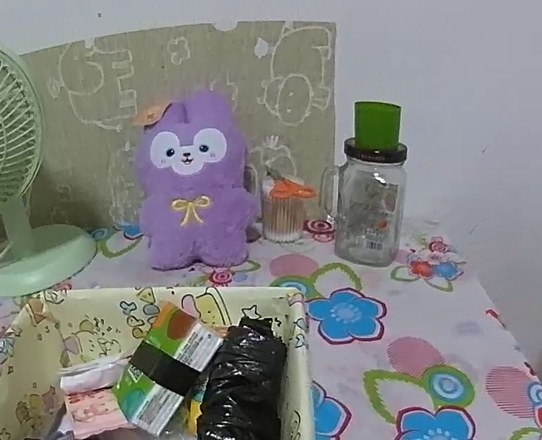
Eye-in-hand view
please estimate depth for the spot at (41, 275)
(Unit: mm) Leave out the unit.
479
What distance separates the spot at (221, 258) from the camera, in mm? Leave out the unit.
501
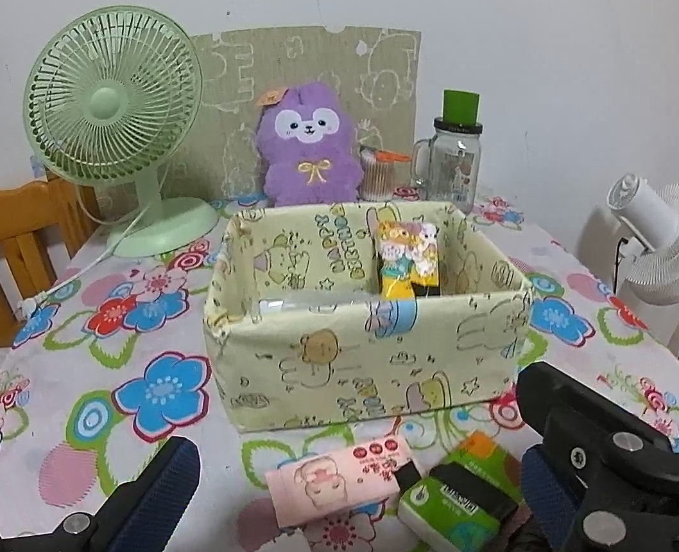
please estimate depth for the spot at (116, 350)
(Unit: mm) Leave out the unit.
323
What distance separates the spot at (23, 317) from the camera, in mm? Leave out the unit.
370
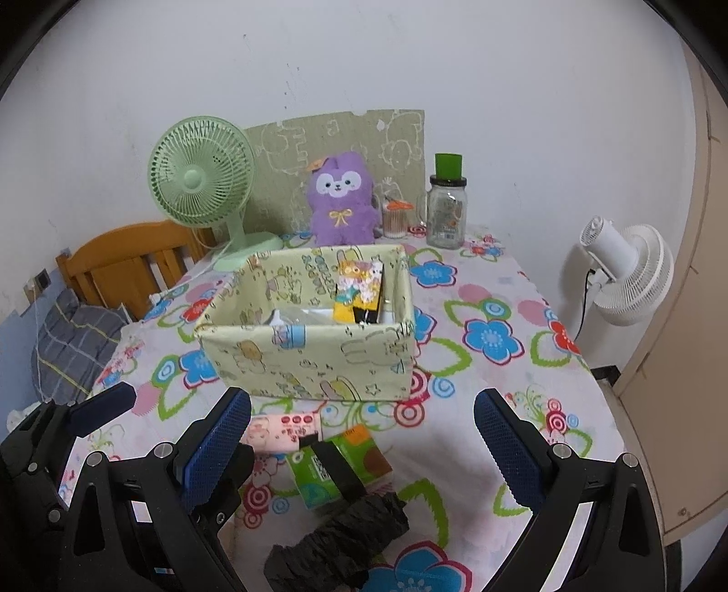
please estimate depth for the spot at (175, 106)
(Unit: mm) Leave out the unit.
452
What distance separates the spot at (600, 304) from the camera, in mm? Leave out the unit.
522
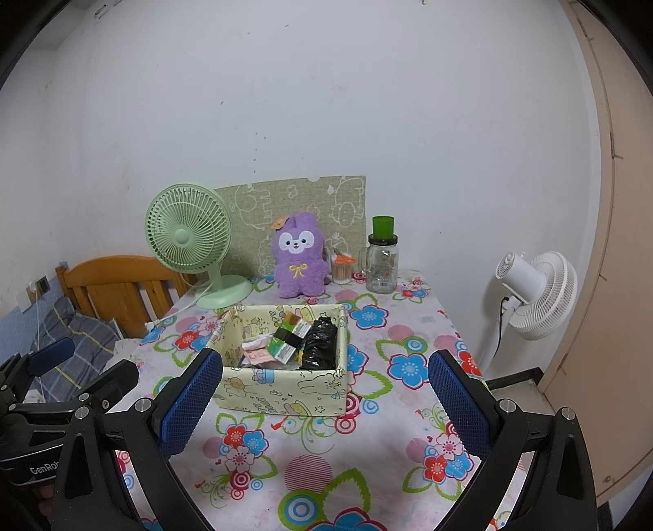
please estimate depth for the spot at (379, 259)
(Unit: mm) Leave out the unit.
592
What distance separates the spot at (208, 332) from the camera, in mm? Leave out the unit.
517
